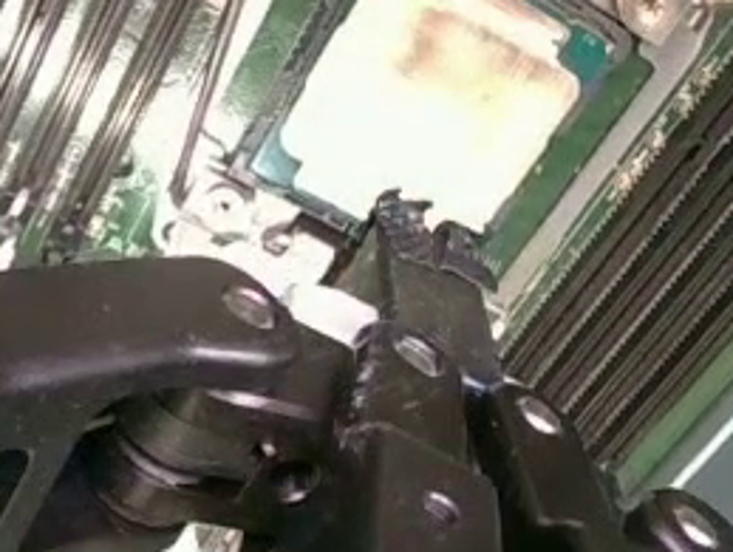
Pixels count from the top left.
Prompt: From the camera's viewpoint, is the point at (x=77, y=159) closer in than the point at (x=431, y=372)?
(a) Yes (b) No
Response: (b) No

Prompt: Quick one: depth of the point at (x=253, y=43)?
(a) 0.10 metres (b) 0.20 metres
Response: (b) 0.20 metres

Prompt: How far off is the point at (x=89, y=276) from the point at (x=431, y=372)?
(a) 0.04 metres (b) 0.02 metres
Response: (a) 0.04 metres

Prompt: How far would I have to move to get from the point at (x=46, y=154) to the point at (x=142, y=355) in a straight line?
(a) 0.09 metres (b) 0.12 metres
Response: (b) 0.12 metres

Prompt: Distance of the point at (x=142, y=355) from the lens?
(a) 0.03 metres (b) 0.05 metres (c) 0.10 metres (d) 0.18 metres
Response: (c) 0.10 metres

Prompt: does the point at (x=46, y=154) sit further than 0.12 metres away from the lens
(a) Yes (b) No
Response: (a) Yes

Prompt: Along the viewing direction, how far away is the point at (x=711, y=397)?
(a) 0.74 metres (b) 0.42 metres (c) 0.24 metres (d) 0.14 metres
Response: (c) 0.24 metres

